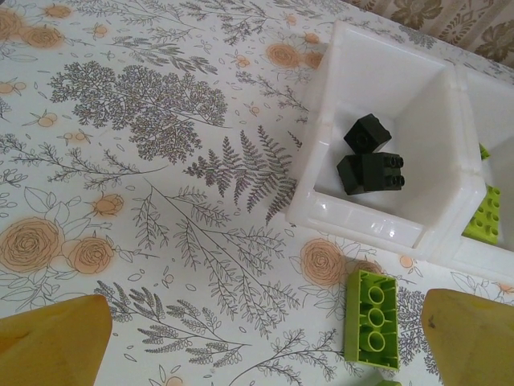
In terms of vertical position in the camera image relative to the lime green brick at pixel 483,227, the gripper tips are further down.
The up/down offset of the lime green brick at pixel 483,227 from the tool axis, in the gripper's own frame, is 7.8 cm down.
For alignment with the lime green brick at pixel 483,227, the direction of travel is right.
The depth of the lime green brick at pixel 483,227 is 28.1 cm.
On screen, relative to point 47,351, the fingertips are higher.
